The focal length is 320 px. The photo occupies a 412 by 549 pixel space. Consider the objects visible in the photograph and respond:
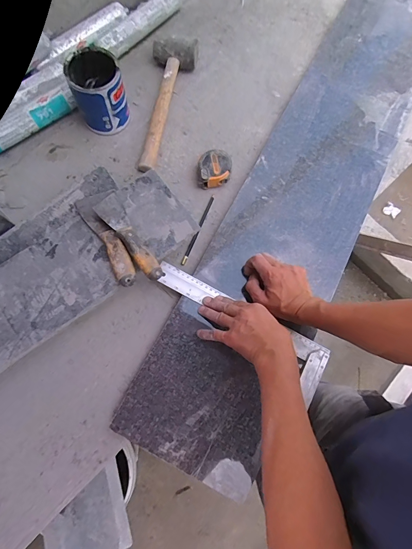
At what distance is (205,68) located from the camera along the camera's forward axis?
772 mm

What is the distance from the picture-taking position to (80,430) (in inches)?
21.64

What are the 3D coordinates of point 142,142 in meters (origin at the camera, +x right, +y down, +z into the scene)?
(-0.141, -0.292, 0.702)

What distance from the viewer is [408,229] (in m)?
1.58

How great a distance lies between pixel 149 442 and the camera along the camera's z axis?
533 millimetres

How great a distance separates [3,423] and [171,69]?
78.4cm

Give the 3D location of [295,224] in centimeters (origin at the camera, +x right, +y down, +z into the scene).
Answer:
(18.4, -10.3, 65.4)

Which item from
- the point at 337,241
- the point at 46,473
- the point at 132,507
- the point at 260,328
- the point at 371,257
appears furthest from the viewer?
the point at 371,257

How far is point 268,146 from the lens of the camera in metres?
0.70

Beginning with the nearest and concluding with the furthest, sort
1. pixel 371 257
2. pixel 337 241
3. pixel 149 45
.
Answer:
1. pixel 337 241
2. pixel 149 45
3. pixel 371 257

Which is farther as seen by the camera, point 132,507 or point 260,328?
point 132,507

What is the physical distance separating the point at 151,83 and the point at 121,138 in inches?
6.93

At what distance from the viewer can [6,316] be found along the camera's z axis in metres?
0.51

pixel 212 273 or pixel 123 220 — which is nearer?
pixel 123 220

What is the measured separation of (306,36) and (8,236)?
0.86 m

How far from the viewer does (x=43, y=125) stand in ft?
2.23

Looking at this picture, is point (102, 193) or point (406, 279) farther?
point (406, 279)

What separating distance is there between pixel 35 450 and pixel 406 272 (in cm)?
137.4

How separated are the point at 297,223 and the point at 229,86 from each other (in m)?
0.38

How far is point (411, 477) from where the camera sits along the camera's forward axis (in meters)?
0.24

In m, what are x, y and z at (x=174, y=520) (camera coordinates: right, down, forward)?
(-0.119, 0.939, 1.213)

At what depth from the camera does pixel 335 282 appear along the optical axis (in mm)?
635

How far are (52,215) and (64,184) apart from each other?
0.12m
